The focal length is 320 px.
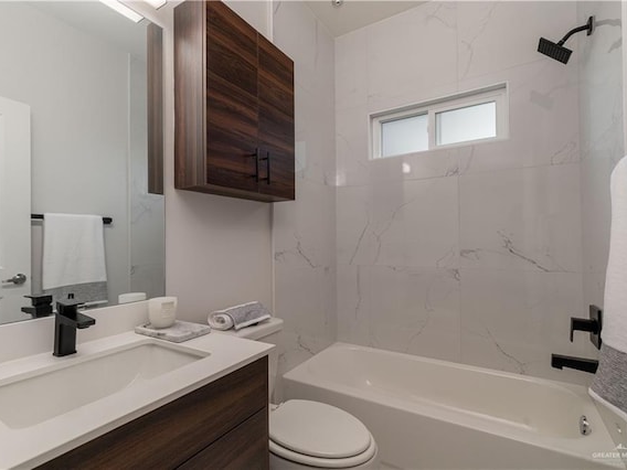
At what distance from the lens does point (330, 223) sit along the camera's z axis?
8.27 ft

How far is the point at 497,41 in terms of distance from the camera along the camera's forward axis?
2034 mm

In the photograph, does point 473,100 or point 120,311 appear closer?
point 120,311

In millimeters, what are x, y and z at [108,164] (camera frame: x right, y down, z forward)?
(-751, -257, 1131)

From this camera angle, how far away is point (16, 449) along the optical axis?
48cm

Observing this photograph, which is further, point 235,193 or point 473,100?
point 473,100

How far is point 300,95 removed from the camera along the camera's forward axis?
218 cm

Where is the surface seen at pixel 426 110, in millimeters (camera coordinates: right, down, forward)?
(817, -903, 2330)

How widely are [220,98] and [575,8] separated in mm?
2072

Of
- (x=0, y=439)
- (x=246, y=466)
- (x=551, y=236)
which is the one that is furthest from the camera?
(x=551, y=236)

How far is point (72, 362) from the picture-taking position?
2.92 feet

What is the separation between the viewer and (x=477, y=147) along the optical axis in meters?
2.09

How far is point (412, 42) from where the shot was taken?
2293mm

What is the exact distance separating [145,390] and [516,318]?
6.75 feet

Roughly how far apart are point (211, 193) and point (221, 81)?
1.63 ft

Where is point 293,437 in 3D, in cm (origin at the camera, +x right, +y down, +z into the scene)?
(-8, 81, 126)

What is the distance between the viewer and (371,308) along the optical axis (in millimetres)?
2434

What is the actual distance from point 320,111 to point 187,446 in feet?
7.29

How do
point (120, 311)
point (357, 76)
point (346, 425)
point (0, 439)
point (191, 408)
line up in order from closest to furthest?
point (0, 439), point (191, 408), point (120, 311), point (346, 425), point (357, 76)

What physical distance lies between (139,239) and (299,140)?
1.27 m

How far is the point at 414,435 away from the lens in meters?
1.57

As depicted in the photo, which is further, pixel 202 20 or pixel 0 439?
pixel 202 20

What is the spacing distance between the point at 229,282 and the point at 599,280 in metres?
1.73
